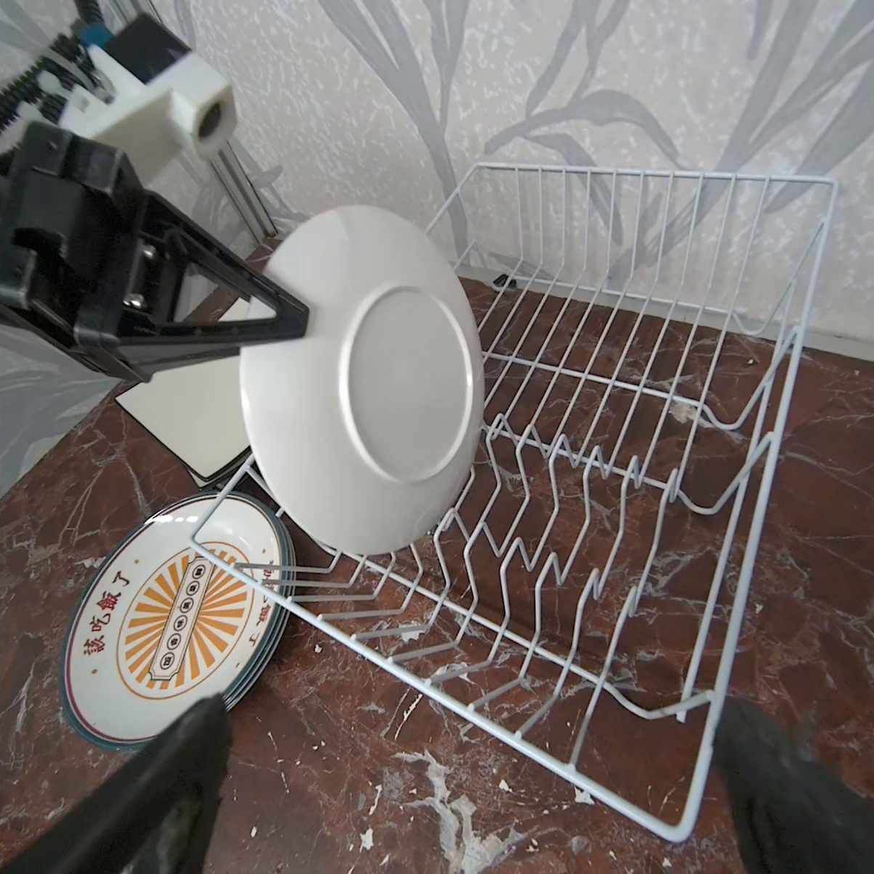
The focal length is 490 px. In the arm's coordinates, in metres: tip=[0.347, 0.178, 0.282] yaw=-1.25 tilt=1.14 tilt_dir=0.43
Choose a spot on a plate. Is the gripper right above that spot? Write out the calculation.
Plate: at (359, 398)
Going straight down, the gripper lands at: (562, 808)
Gap right in the image ≈ -0.077 m
Gap up in the image ≈ 0.169 m
Image right, in the arm's axes = (cos(yaw), sin(yaw)) = (cos(-1.25), sin(-1.25)) = (0.315, -0.949)
Image up, in the arm's axes = (-sin(yaw), cos(yaw)) = (0.949, 0.315)
Move = gap right × image right + gap up × image up = -0.077 × (0.315, -0.949) + 0.169 × (0.949, 0.315) = (0.136, 0.126) m
Goal = tip + move = (0.347, 0.178) + (0.136, 0.126) = (0.483, 0.304) m
Distance to move = √(0.136² + 0.126²) = 0.185 m
Lined up (within 0.02 m)? 0.185 ≥ 0.02, so no
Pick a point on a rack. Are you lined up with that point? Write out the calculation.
Rack: at (558, 617)
Going straight down, the gripper lands at: (562, 808)
Gap right in the image ≈ 0.011 m
Gap up in the image ≈ 0.109 m
Image right, in the arm's axes = (cos(yaw), sin(yaw)) = (cos(-1.25), sin(-1.25)) = (0.315, -0.949)
Image up, in the arm's axes = (-sin(yaw), cos(yaw)) = (0.949, 0.315)
Move = gap right × image right + gap up × image up = 0.011 × (0.315, -0.949) + 0.109 × (0.949, 0.315) = (0.107, 0.024) m
Goal = tip + move = (0.347, 0.178) + (0.107, 0.024) = (0.454, 0.202) m
Distance to move = √(0.107² + 0.024²) = 0.110 m
Lined up (within 0.02 m)? 0.110 ≥ 0.02, so no
